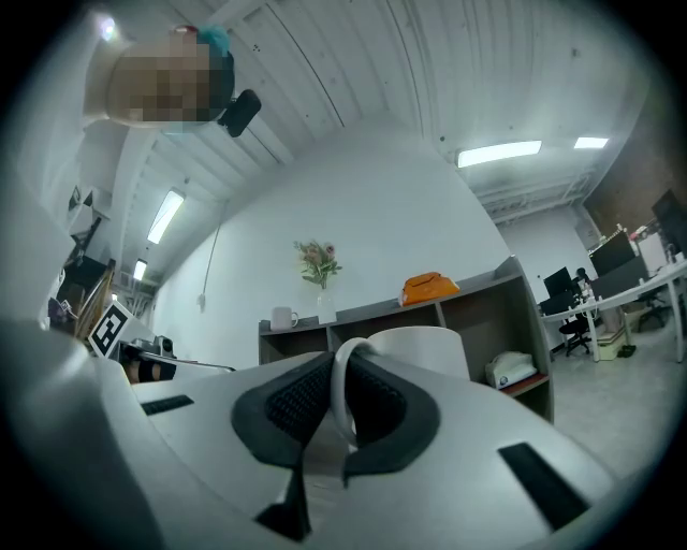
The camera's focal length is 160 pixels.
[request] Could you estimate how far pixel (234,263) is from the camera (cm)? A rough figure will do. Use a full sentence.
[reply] Pixel (234,263) appears at a camera distance of 108 cm.
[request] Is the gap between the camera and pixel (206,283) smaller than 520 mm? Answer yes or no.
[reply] no
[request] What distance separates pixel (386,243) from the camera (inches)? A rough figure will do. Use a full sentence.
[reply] Pixel (386,243) appears at a camera distance of 25 in.
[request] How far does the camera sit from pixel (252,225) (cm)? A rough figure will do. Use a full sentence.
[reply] The distance between the lens and pixel (252,225) is 115 cm.
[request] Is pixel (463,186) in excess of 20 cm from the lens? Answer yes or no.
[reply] yes
